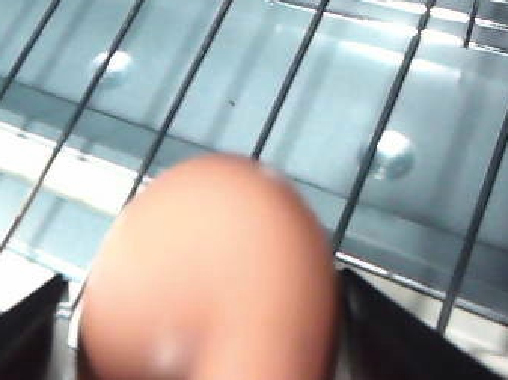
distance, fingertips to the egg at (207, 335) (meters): 0.017
